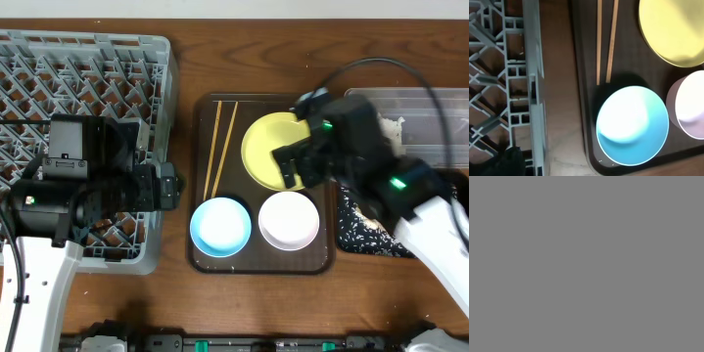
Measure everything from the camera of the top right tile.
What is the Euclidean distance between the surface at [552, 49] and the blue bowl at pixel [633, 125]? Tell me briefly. roughly 18.2 centimetres
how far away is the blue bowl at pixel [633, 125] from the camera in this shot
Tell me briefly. Somewhere near 32.6 centimetres.
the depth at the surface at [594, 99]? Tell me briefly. Roughly 31.5 centimetres from the viewpoint.
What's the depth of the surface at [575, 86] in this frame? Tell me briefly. I'd say 31.2 centimetres.
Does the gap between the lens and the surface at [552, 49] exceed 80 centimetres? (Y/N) N
